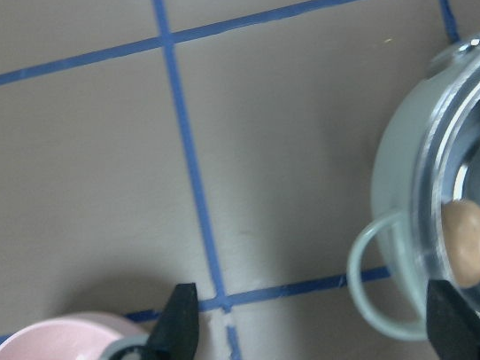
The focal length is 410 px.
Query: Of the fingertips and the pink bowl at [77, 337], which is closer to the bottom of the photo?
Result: The pink bowl at [77, 337].
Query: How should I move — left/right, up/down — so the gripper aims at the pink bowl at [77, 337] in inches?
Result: 7.3 inches left; 4.9 inches down.
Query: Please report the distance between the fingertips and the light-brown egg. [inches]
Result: 6.2 inches.
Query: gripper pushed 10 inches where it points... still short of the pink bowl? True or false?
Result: False.
